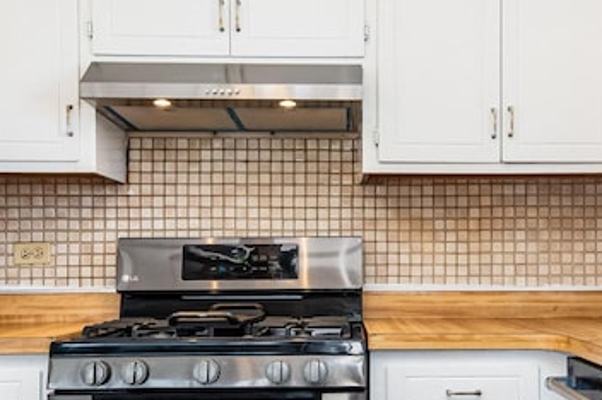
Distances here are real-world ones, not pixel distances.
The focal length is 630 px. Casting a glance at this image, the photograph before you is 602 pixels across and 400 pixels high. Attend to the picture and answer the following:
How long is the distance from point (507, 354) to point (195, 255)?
1078 mm

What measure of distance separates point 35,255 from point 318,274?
967 mm

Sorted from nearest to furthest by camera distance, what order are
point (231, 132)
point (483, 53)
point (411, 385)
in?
point (411, 385), point (483, 53), point (231, 132)

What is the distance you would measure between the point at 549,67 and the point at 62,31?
4.77ft

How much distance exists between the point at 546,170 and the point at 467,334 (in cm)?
61

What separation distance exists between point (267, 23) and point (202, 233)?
2.40 ft

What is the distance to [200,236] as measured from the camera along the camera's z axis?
2189 millimetres

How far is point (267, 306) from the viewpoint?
6.96ft

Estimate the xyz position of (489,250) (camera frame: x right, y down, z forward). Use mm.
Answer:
(659, 176, 2128)

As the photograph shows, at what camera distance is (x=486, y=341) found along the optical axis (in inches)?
61.6

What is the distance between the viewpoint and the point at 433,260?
2.14 metres

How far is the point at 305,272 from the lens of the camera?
2.10 meters

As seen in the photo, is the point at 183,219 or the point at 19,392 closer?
the point at 19,392

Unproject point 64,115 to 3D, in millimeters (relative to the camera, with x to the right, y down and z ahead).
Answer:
(-691, -243, 1965)

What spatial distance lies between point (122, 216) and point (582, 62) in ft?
5.18

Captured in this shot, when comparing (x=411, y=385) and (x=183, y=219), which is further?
(x=183, y=219)

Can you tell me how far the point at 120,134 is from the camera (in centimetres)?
219

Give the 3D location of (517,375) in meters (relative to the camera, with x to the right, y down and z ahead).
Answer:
(0.56, 0.46, 1.56)

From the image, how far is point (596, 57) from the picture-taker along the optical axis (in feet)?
6.11

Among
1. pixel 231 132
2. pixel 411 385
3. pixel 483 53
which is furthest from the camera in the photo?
pixel 231 132

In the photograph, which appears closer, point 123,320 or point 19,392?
point 19,392

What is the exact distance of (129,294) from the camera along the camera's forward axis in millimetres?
2171

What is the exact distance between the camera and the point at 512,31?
6.19ft
